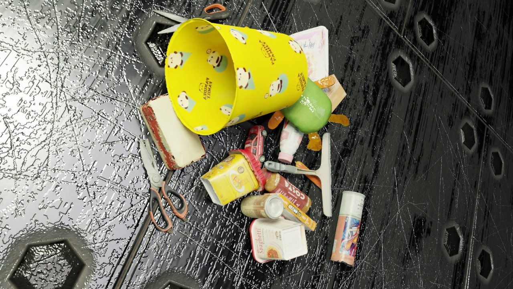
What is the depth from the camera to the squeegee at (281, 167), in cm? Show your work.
Edge pixels: (327, 132), (327, 216)
Real size across the line of sight: about 23.2 cm
Apparent size = 216 - 132 = 84 px
Focal length: about 370 px
Distance = focal length * real size / apparent size = 370 * 23.2 / 84 = 102.2 cm
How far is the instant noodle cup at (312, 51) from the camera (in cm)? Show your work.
Edge pixels: (313, 27), (313, 81)
Real size across the line of sight: about 15.8 cm
Apparent size = 81 - 27 = 54 px
Distance = focal length * real size / apparent size = 370 * 15.8 / 54 = 108.3 cm
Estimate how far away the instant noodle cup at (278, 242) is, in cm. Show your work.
Edge pixels: (250, 240), (306, 240)
Real size across the line of sight: about 14.3 cm
Apparent size = 306 - 250 = 56 px
Distance = focal length * real size / apparent size = 370 * 14.3 / 56 = 94.5 cm
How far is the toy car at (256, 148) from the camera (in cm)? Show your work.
Edge pixels: (263, 126), (261, 167)
Real size across the line of sight: about 10.8 cm
Apparent size = sqrt((263 - 261)^2 + (167 - 126)^2) = 41 px
Distance = focal length * real size / apparent size = 370 * 10.8 / 41 = 97.5 cm
